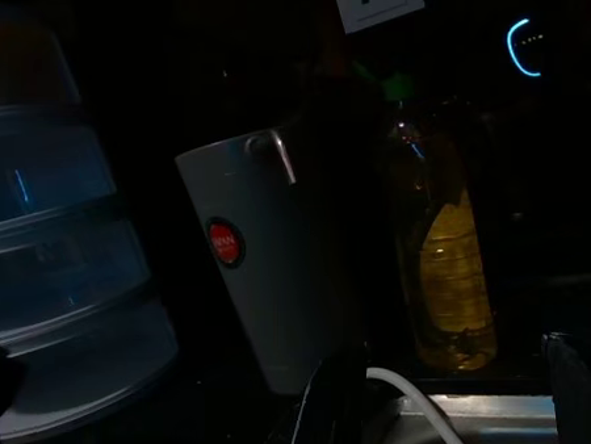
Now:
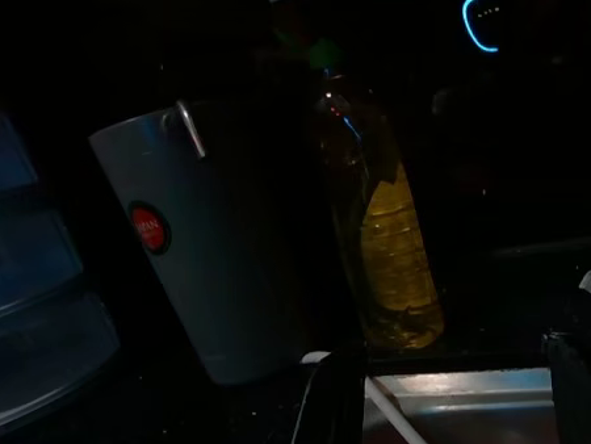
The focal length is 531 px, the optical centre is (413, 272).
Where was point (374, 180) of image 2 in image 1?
[437, 206]
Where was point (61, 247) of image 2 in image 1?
[131, 255]
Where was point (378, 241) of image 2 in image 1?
[437, 264]
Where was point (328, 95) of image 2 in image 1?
[401, 124]
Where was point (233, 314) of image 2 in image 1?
[296, 328]
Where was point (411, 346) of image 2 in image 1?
[464, 367]
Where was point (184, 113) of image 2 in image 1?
[278, 142]
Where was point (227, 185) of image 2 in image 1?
[300, 206]
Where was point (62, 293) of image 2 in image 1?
[130, 298]
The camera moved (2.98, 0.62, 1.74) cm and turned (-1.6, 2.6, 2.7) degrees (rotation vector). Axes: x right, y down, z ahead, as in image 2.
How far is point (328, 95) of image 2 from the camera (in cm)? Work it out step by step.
Same point in image 1: (401, 124)
Lens distortion: small
Without the rotation = (401, 124) rotated by (1.6, -2.6, -2.7) degrees = (369, 109)
Parallax in x = 369 - 328 = 41 px
Pixels from centre = 369 - 413 = -44 px
Depth = (focal length · move right - pixels from centre · move ahead) / parallax = (531 · 2.98 - (-44) · 1.74) / 41 = (1582.38 - (-76.56)) / 41 = 1658.94 / 41 = 40.5 cm
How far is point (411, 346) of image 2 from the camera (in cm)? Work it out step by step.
Same point in image 1: (464, 367)
Lens distortion: small
Without the rotation = (464, 367) rotated by (1.6, -2.6, -2.7) degrees = (444, 350)
Parallax in x = 444 - 411 = 33 px
Pixels from centre = 444 - 413 = 31 px
Depth = (focal length · move right - pixels from centre · move ahead) / parallax = (531 · 2.98 - 31 · 1.74) / 33 = (1582.38 - 53.94) / 33 = 1528.44 / 33 = 46.3 cm
